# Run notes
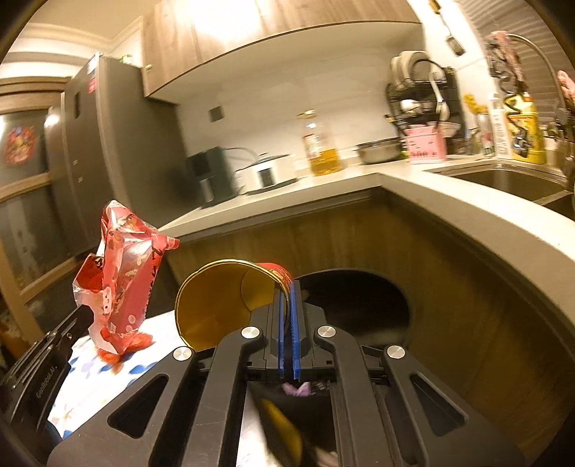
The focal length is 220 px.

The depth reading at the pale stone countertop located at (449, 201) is 10.7in.
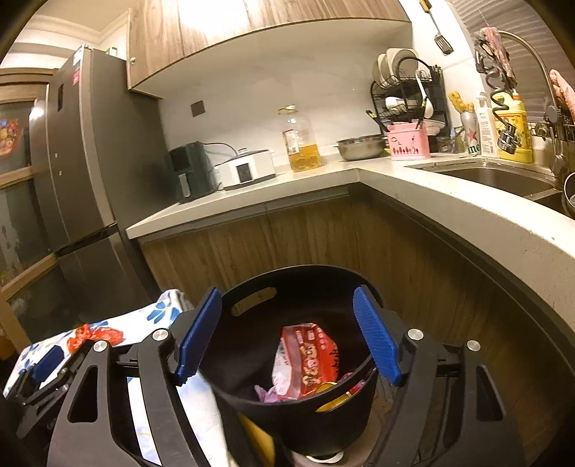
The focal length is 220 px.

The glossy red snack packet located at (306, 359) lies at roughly 13.2in from the camera.
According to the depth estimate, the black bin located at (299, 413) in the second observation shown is 5.4in from the camera.
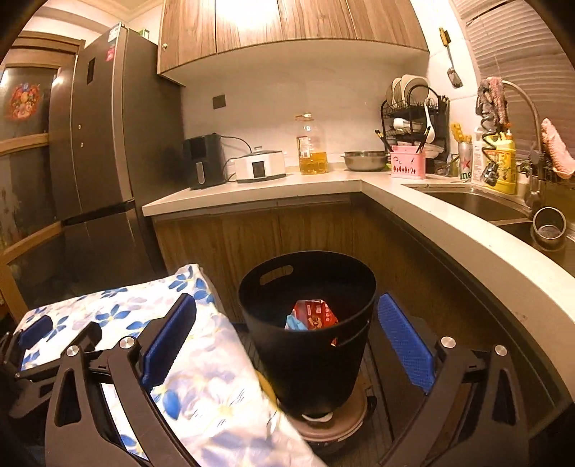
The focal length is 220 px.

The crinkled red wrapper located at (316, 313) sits 18.0in from the camera.
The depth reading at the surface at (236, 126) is 50.0in.
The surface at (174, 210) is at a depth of 34.9in.
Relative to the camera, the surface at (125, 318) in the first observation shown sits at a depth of 5.6in.
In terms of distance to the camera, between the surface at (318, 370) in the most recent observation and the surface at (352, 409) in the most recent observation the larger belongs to the surface at (352, 409) in the most recent observation.
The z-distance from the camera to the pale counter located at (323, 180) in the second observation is 27.8in.
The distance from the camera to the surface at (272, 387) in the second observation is 12.8in.
